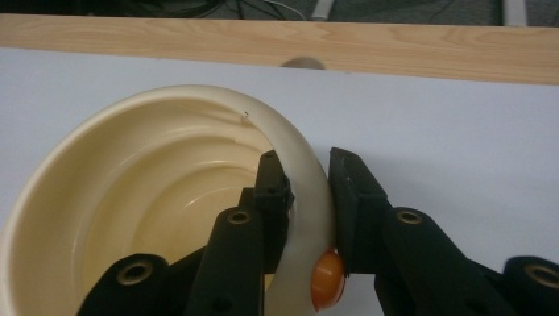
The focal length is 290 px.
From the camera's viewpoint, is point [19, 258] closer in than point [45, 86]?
yep
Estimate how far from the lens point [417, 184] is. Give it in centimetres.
19.3
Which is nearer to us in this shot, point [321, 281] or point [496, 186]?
point [321, 281]
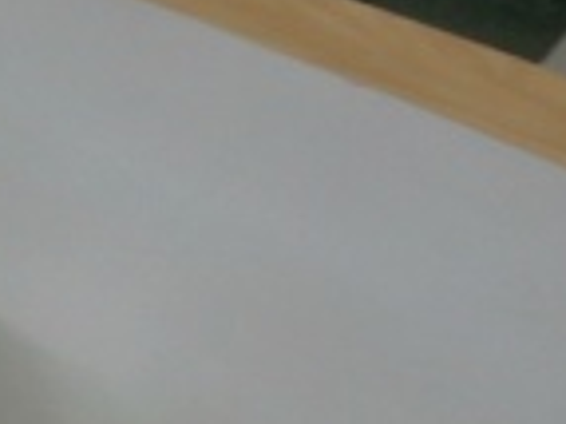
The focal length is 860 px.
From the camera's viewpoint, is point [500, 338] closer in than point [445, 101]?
yep
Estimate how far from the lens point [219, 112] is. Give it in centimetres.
35.6
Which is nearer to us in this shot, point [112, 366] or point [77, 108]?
point [112, 366]
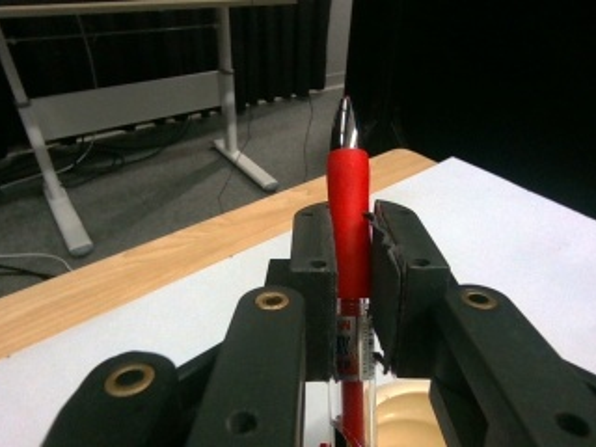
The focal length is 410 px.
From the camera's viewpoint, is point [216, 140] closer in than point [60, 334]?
nope
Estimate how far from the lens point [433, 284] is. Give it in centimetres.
7.3
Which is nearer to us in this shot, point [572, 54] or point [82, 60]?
point [572, 54]
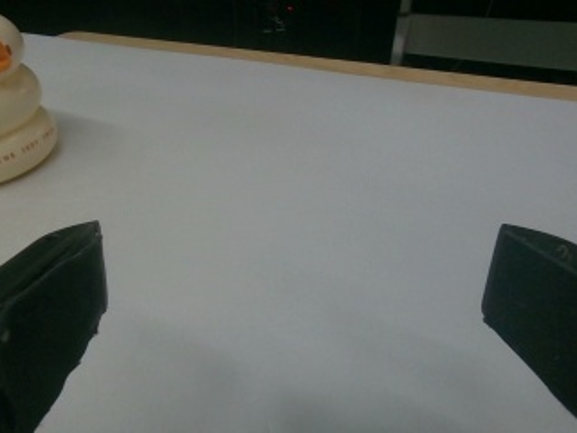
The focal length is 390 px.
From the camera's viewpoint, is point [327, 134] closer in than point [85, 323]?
nope
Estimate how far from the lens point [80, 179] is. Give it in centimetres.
26.7
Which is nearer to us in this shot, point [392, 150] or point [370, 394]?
point [370, 394]
